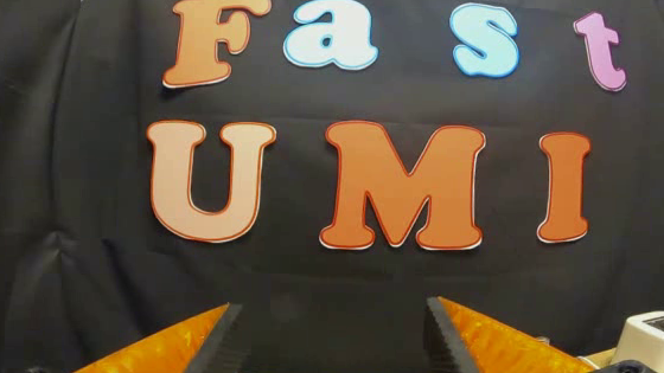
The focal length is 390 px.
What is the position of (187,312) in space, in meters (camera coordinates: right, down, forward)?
(-0.339, 0.354, 0.813)

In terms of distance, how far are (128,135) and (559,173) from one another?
3.322ft

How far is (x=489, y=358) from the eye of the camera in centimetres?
10.2

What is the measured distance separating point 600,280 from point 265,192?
0.89 metres

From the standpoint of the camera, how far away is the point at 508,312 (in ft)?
2.56

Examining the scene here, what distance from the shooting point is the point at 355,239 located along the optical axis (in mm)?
779

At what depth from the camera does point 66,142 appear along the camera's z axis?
28.90 inches

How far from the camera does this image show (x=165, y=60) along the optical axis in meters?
0.79

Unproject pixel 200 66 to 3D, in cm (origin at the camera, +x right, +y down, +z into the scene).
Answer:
(-30.5, -30.7, 78.7)

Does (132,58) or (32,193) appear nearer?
(32,193)

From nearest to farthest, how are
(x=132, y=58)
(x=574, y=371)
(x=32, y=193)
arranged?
(x=574, y=371) → (x=32, y=193) → (x=132, y=58)

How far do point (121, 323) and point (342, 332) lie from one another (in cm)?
53.7

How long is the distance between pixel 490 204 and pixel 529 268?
0.21 meters

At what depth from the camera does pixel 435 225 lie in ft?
2.52

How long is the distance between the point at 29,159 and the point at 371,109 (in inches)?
31.17

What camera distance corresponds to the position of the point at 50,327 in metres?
0.64

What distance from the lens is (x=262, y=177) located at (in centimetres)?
77.7

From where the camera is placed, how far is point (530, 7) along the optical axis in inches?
30.52

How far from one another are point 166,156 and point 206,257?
272 millimetres

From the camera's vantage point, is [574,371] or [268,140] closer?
[574,371]

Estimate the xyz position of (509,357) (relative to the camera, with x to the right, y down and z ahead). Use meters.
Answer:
(0.056, 0.065, 0.100)

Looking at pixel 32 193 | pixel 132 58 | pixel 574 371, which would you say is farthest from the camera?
pixel 132 58
